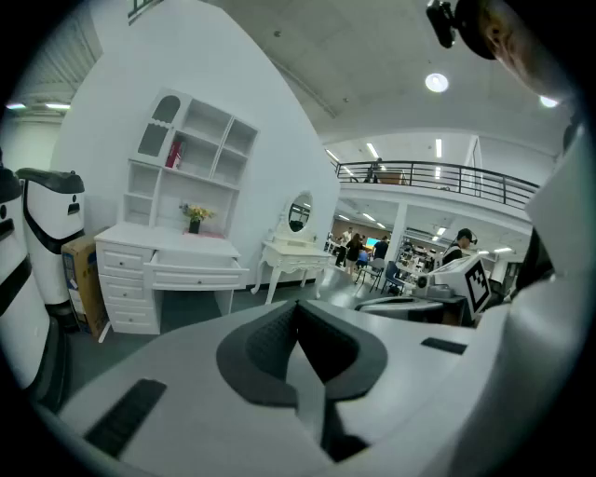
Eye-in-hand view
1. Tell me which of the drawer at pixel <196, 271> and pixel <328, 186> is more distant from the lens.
pixel <328, 186>
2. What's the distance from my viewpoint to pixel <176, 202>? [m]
about 1.08 meters
